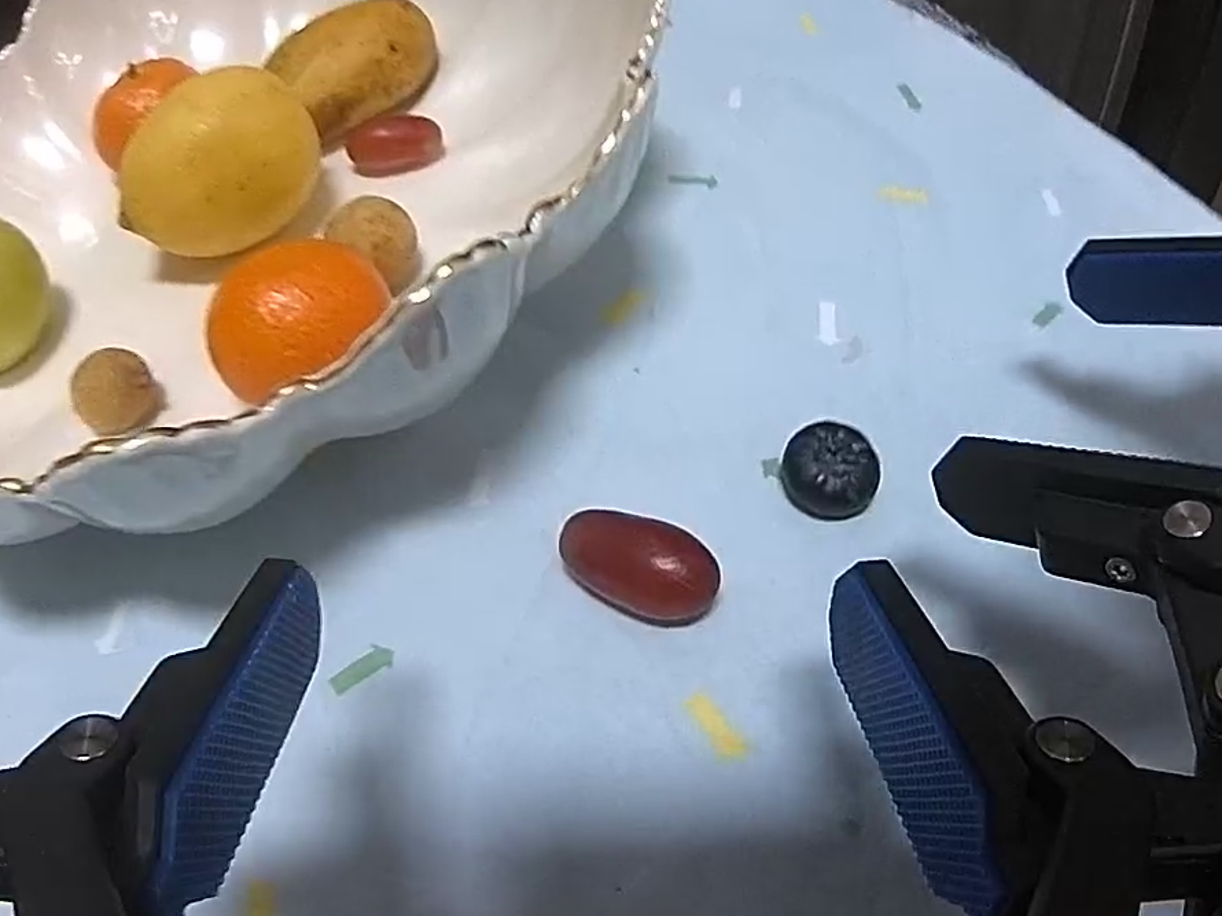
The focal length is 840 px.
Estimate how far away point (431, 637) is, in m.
0.17
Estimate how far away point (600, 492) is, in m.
0.19
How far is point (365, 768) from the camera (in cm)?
14.7
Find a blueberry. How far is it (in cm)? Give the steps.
Pixel: (831, 468)
Edges: (812, 518), (847, 426)
Size in pixels = sqrt((847 - 812)^2 + (518 - 426)^2) = 98 px
Real size: about 2.1 cm
Depth = focal length * real size / size in pixels = 840 * 2.1 / 98 = 18.0 cm
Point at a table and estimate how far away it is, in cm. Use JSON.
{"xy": [927, 187], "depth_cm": 24.5}
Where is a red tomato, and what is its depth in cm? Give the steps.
Pixel: (639, 567)
Edges: (559, 540), (719, 593)
Size in pixels = sqrt((719 - 559)^2 + (593 - 540)^2) = 169 px
Real size: about 3.4 cm
Depth = focal length * real size / size in pixels = 840 * 3.4 / 169 = 16.9 cm
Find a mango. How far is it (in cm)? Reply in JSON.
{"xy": [357, 63], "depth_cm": 26.6}
